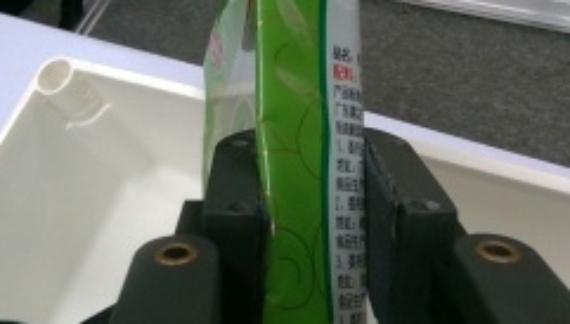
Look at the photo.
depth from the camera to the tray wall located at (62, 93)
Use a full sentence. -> Relative to the camera, the tray wall located at (62, 93) sits at a depth of 8.5 inches.
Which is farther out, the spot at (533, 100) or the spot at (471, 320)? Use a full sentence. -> Measured from the camera, the farther of the spot at (533, 100) and the spot at (471, 320) is the spot at (533, 100).
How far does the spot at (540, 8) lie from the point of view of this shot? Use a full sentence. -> Looking through the camera, the spot at (540, 8) is about 42.0 inches away.
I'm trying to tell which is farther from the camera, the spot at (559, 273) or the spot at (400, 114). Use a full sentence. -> Comparing the spot at (400, 114) and the spot at (559, 273), the more distant object is the spot at (400, 114).
